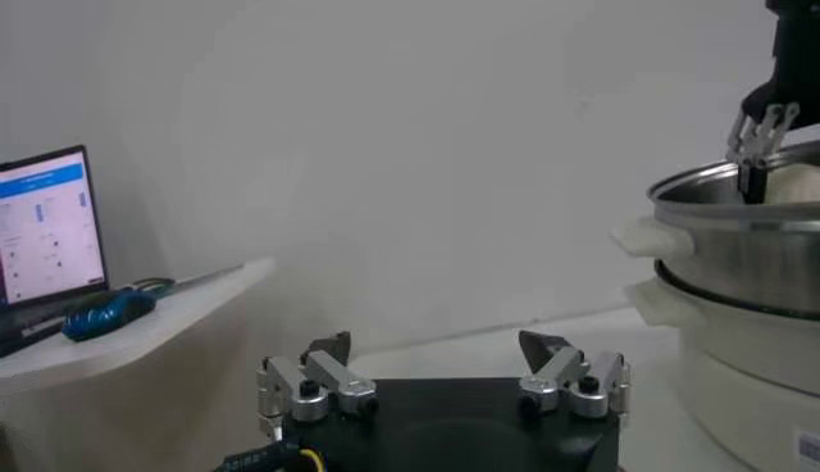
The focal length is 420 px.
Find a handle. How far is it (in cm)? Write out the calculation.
Pixel: (647, 237)
Endpoints: (610, 235), (692, 239)
Apparent size = √((692 − 610)² + (239 − 235)²) = 82 px
True size ≈ 6.8 cm
Depth = focal length × true size ÷ apparent size = 420 × 6.8 ÷ 82 = 34.8 cm
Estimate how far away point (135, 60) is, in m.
0.694
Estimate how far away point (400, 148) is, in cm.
66.4
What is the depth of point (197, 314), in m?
0.447
